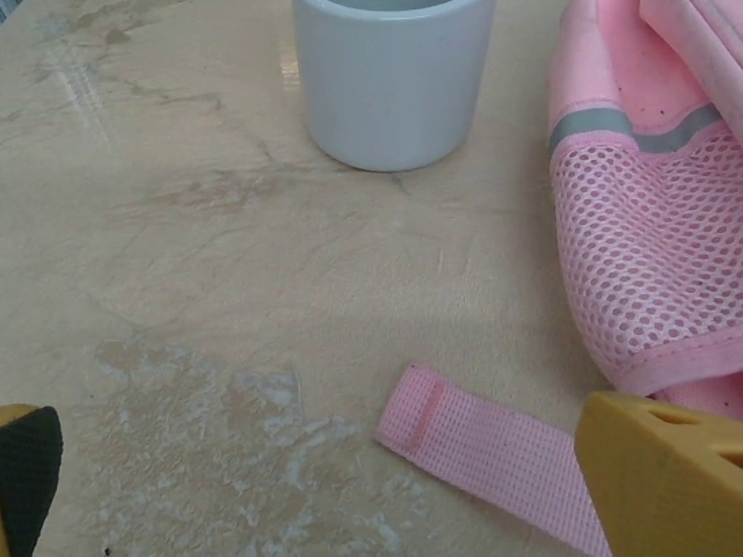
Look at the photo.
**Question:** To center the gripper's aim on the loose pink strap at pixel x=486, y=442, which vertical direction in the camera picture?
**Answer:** down

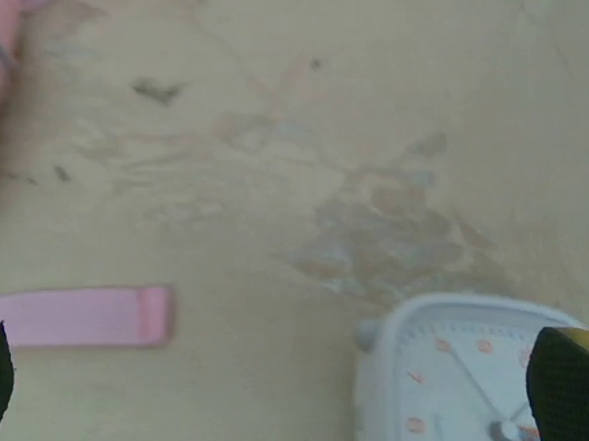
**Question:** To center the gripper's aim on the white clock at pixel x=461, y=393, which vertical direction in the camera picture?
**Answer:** down

